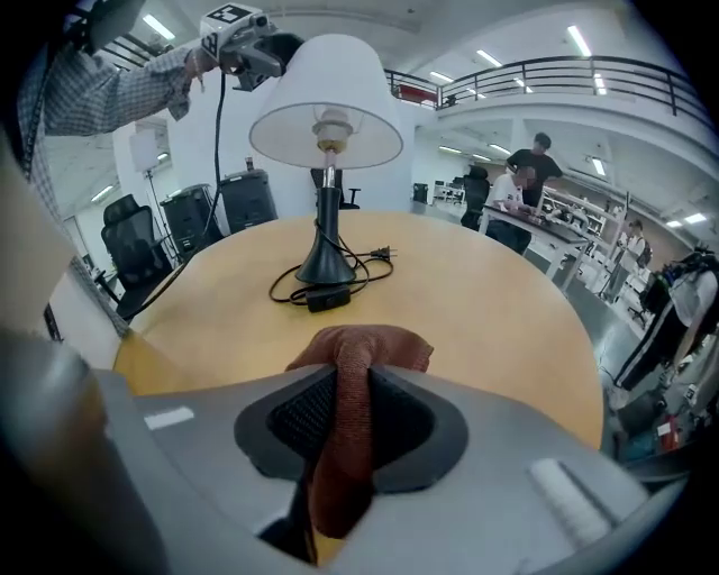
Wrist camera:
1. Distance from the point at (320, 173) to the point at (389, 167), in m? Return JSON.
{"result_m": 1.13}
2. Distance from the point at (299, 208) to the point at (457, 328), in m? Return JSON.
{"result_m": 2.54}
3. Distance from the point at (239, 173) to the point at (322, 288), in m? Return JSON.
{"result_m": 2.08}
